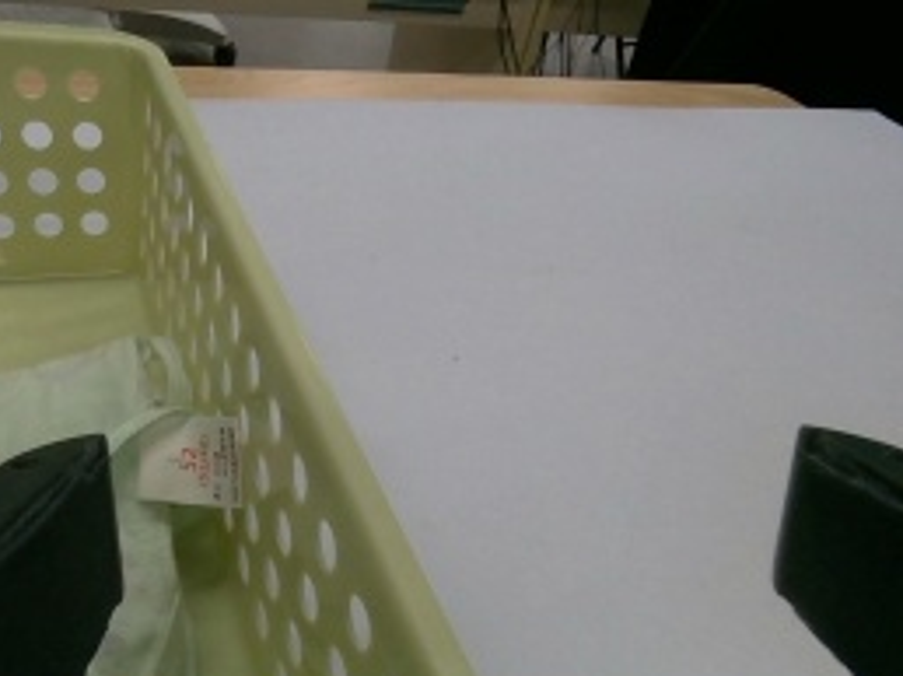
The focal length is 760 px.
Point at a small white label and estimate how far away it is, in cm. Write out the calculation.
Position in the image: (190, 457)
Edges: (189, 418), (189, 502)
Apparent span = 502 − 418 = 84 px
Real span ≈ 2.0 cm
Depth = focal length × real span / apparent span = 760 × 2.0 / 84 = 18.1 cm
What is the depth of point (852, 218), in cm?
44.2
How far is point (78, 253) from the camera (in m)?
0.267
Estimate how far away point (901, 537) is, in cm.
7.4
